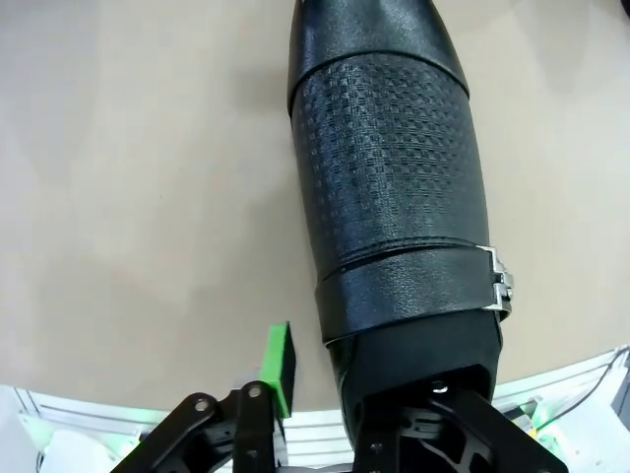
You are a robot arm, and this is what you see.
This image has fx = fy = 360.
Compute the depth of point (300, 354) in camera coordinates. Use metres. Reply in plain English. -> Somewhere near 0.213 m.
Tell me the distance between the camera and point (193, 423). Use metres. Reply in plain English. -> It's 0.090 m away.
What is the distance between point (346, 322) and point (156, 40), measured point to point (metres)? Reply in plain English. -> Around 0.159 m, point to point.
Is the gap between the camera and point (156, 40) smaller than 0.3 m? Yes or no? -> Yes.
How far from the camera would you say point (548, 397) is (metres)? Reply in plain English. -> Looks like 0.451 m.
Give me the range from the camera to point (131, 346). Use metres. Reply in plain English. -> It's roughly 0.202 m from the lens.
depth of point (563, 70)
Use metres. Reply in plain English. -> 0.166 m.
